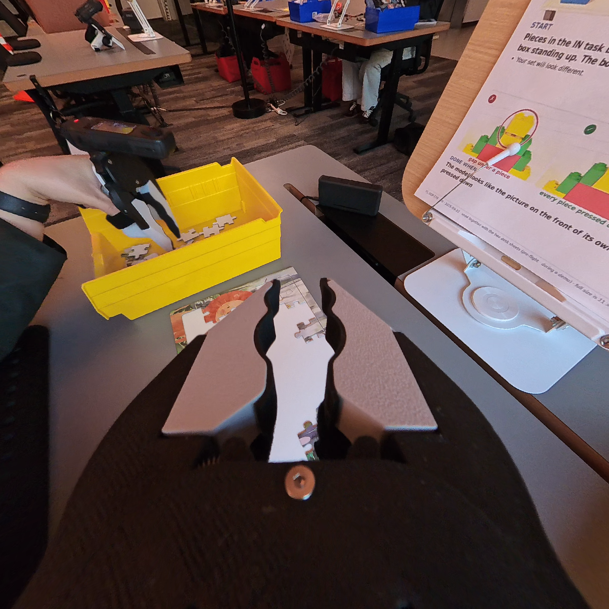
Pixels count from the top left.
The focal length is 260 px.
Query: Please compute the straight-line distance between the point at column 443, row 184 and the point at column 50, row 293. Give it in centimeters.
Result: 63.0
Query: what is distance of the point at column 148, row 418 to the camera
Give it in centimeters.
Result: 6.6
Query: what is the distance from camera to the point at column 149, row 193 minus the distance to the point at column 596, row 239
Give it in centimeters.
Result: 20.1
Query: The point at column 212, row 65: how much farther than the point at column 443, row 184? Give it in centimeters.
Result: 392.4
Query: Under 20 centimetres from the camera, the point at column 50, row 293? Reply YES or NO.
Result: NO.
